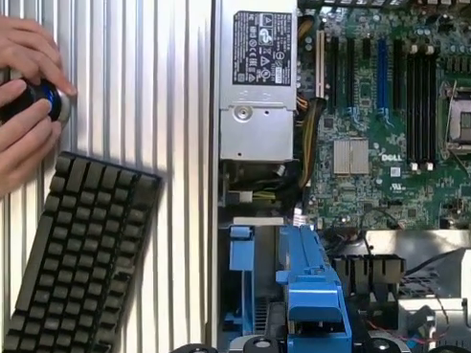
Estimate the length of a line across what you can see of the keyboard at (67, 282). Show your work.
Physical span: about 12.2 cm
Endpoints: (26, 270), (126, 300)
Apparent span = sqrt((126 - 26)^2 + (300 - 270)^2) = 104 px
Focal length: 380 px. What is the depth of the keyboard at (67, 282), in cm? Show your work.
Depth = focal length * physical span / apparent span = 380 * 12.2 / 104 = 44.6 cm
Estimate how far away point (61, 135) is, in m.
0.478
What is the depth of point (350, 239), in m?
0.485
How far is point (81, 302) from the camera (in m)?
0.449
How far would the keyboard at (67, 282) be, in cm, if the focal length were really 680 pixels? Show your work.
Depth = focal length * physical span / apparent span = 680 * 12.2 / 104 = 79.8 cm
